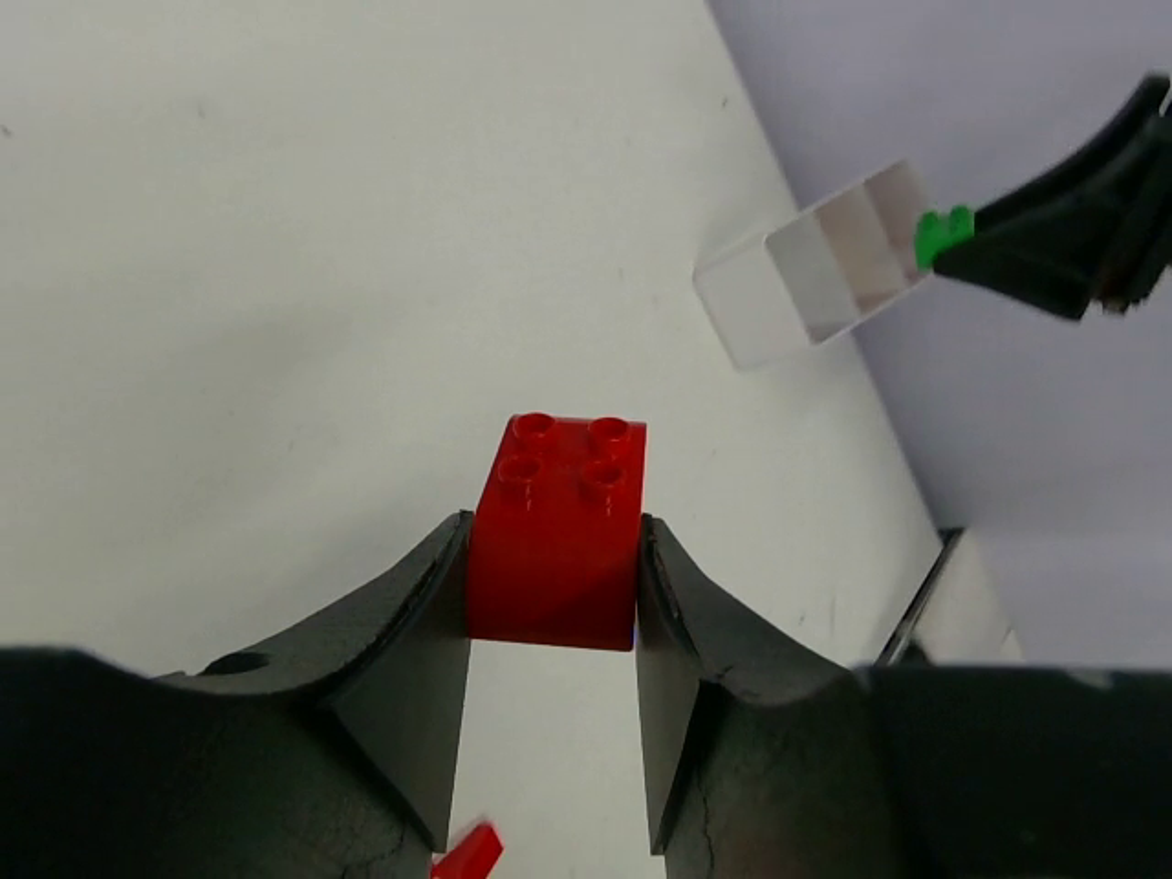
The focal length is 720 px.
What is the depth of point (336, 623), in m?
0.089
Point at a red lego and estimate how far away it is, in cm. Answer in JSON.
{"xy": [555, 530], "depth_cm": 13.2}
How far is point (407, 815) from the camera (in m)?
0.089
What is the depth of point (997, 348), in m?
0.685
